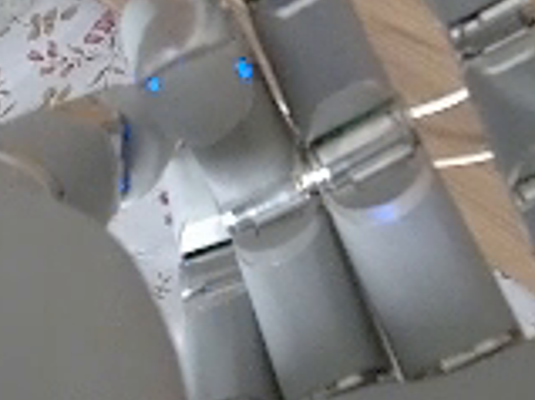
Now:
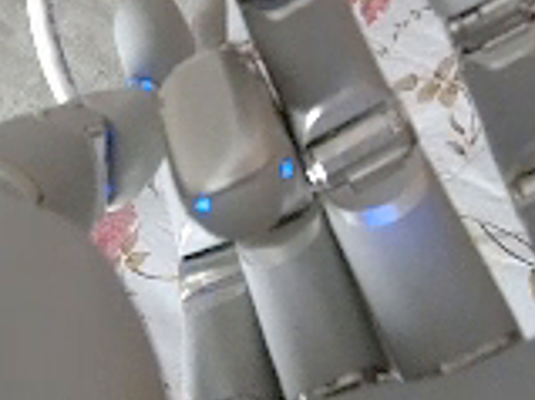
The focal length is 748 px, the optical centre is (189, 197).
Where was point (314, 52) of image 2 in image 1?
moved
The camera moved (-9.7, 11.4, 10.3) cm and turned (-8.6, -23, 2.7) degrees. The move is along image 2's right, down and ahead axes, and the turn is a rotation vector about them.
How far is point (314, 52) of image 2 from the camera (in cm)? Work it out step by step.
Match in image 1: it moved, so can't triangulate
Depth by eye ~ 11.6 cm
